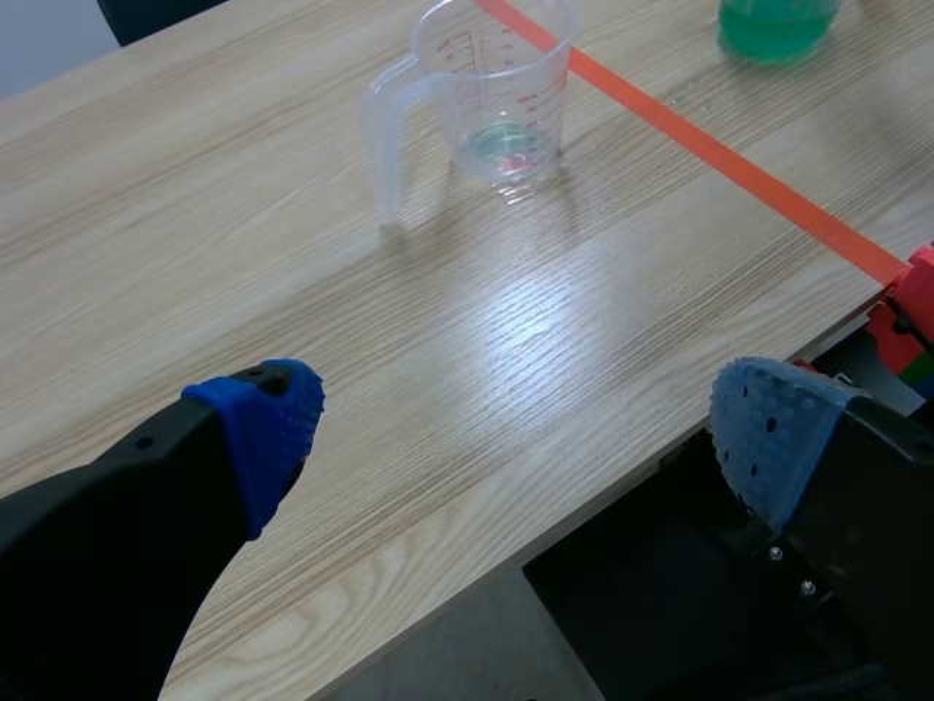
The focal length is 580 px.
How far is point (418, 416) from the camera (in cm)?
29.6
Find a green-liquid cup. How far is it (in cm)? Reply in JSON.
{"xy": [766, 29], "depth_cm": 38.5}
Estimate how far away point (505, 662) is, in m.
0.877
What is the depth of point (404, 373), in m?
0.311
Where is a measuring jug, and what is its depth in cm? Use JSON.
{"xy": [493, 88], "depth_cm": 30.5}
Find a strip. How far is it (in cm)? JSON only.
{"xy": [763, 186], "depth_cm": 34.3}
